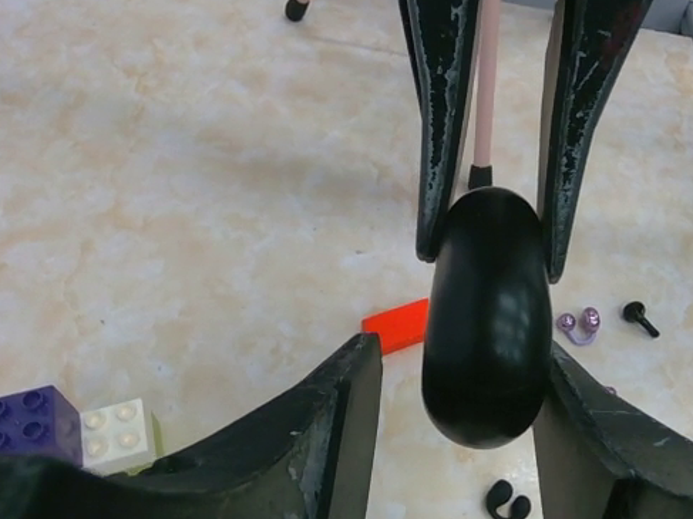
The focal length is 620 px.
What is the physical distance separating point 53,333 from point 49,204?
0.380 feet

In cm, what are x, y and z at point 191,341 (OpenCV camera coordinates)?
(-10.1, 5.5, 43.1)

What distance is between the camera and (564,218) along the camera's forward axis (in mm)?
138

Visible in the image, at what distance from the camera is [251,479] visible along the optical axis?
66 millimetres

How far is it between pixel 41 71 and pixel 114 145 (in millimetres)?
119

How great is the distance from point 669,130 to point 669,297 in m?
0.20

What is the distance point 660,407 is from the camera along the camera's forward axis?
15.41 inches

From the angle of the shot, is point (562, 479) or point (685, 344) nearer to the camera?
point (562, 479)

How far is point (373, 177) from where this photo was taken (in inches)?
20.41

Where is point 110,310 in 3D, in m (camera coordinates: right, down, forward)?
(-0.157, 0.035, 0.447)

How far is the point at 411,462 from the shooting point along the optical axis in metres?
0.38

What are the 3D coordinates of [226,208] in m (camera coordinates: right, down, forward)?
(-0.090, -0.039, 0.499)

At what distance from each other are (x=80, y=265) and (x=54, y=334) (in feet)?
0.18

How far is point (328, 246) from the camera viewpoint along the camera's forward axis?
0.48 meters

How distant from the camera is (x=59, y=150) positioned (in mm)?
536

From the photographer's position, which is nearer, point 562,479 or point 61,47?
point 562,479

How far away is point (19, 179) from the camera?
0.52 m

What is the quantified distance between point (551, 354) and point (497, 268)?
0.065ft

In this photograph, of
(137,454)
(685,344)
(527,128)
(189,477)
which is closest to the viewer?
(189,477)

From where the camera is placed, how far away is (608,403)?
0.10 metres

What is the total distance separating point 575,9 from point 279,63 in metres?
0.52

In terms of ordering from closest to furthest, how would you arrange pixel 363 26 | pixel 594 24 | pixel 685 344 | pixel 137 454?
1. pixel 594 24
2. pixel 137 454
3. pixel 685 344
4. pixel 363 26

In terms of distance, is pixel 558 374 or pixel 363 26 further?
pixel 363 26
